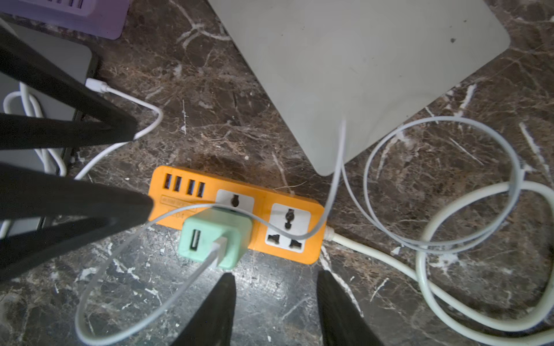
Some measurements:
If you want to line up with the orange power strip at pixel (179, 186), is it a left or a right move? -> left
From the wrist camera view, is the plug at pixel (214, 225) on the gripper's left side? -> yes
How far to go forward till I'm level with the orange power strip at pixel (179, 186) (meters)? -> 0.088 meters
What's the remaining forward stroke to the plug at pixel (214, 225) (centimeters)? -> 3.6 centimeters
